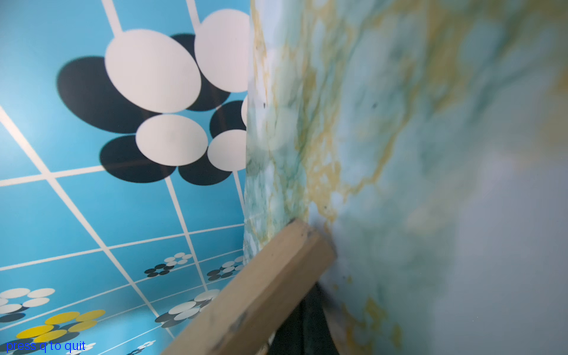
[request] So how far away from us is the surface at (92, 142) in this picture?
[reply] 155 millimeters
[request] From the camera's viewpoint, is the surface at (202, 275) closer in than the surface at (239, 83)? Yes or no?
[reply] no
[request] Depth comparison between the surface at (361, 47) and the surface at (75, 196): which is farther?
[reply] the surface at (75, 196)
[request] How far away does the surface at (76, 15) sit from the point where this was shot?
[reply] 111 millimeters
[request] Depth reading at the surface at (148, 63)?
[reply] 136 millimeters
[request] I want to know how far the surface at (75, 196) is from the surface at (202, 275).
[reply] 254 millimeters
